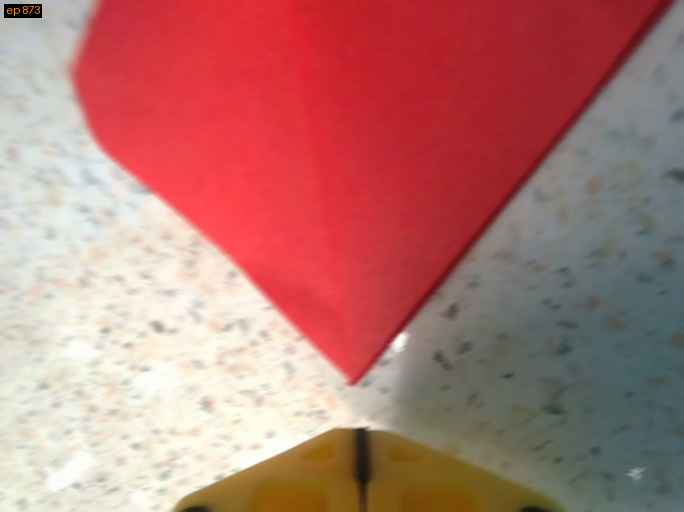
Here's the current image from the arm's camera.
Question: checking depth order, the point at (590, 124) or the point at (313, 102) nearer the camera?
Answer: That would be the point at (590, 124).

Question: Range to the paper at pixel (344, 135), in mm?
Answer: It's roughly 90 mm from the lens.

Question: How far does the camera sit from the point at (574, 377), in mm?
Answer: Estimated at 80 mm.

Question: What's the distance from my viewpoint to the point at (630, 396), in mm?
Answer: That's 76 mm.

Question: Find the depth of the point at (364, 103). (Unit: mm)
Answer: That's 86 mm.

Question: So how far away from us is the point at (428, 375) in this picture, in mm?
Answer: Looks like 93 mm.

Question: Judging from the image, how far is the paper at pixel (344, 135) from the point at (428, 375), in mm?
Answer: It comes to 48 mm.

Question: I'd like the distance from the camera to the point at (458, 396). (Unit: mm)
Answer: 91 mm or so.

